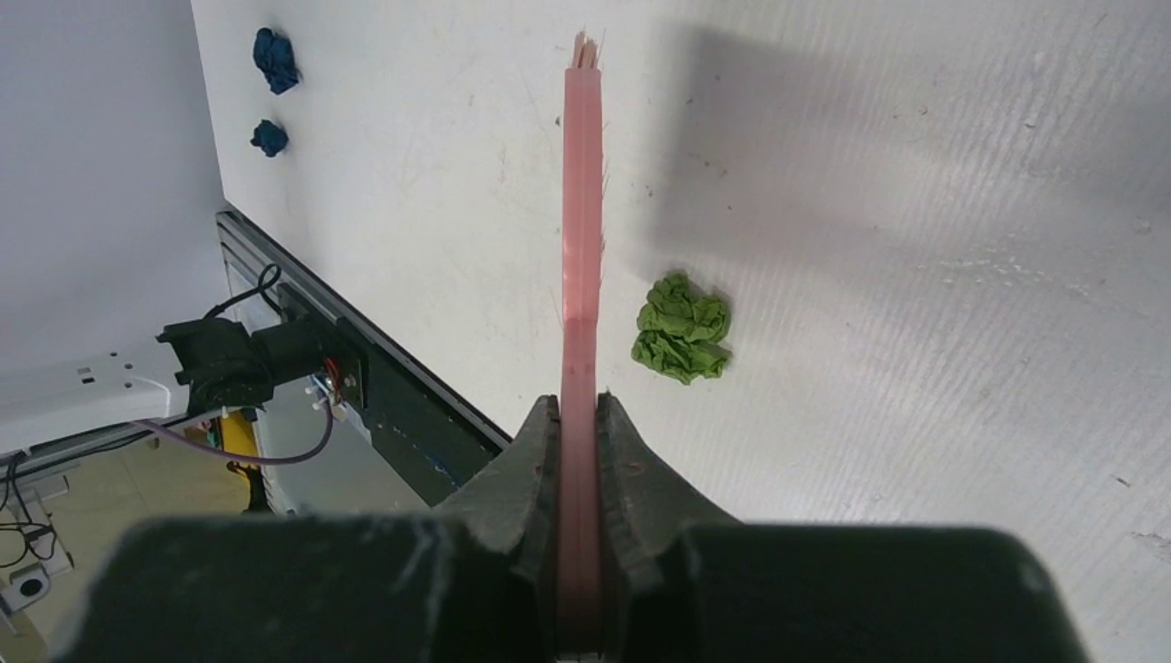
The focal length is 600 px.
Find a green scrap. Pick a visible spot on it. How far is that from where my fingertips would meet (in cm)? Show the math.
Where the fingertips would meet: at (581, 408), depth ≈ 14.9 cm
Green scrap: at (685, 321), depth ≈ 28.5 cm
Ahead = object depth − fingertip depth = 28.5 − 14.9 = 13.6 cm
Right of the fingertips ≈ 4.9 cm
Down from the fingertips ≈ -2.5 cm
Straight-line distance = √(ahead² + right² + down²) = √(13.6² + 4.9² + (-2.5)²) = 14.7 cm
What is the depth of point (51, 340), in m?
0.75
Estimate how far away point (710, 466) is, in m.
0.32
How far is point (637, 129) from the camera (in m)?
0.29
